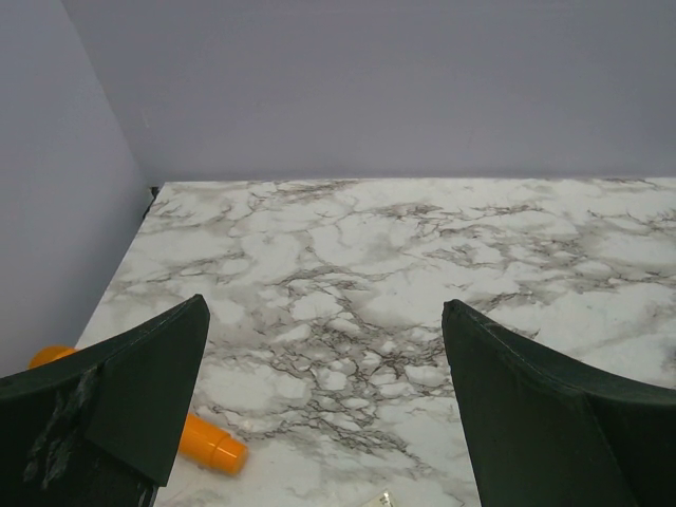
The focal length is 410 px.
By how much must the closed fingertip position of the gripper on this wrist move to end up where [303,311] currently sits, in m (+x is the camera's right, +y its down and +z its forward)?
(-0.037, 0.042, 0.332)

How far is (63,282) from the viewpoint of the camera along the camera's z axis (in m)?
0.482

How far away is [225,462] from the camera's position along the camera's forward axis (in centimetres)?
34.6

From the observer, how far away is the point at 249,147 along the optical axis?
24.96 inches

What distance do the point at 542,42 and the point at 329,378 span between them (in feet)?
1.587

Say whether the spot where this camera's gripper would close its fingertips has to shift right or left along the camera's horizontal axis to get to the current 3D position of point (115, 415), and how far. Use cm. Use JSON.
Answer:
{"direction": "left", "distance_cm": 4.2}

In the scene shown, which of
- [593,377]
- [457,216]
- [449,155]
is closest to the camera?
[593,377]

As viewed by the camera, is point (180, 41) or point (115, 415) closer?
point (115, 415)

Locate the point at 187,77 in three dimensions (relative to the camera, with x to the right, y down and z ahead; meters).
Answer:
(-0.210, -0.248, 0.562)

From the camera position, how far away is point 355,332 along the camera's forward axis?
45.8cm

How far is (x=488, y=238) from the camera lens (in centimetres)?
55.3

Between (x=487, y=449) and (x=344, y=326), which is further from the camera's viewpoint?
(x=344, y=326)

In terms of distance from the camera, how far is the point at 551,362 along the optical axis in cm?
8.8

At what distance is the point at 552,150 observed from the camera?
61.8 centimetres

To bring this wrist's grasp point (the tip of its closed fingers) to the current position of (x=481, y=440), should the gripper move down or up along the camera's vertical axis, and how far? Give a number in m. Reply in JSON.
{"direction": "down", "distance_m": 0.030}

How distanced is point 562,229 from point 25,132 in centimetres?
65.5

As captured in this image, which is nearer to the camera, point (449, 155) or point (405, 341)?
point (405, 341)

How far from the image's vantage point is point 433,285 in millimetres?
499

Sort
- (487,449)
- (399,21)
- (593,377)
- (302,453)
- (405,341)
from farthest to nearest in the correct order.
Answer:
(399,21)
(405,341)
(302,453)
(487,449)
(593,377)

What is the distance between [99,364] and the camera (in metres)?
0.086

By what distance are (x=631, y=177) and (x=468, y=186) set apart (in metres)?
0.257

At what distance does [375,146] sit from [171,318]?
0.547 metres

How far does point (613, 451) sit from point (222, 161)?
661mm

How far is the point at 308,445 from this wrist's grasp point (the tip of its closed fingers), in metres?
0.272

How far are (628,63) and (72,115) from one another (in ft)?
2.335

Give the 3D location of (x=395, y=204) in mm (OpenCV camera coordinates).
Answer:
(80, -80, 609)

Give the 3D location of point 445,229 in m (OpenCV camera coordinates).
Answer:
(0.143, -0.039, 0.568)
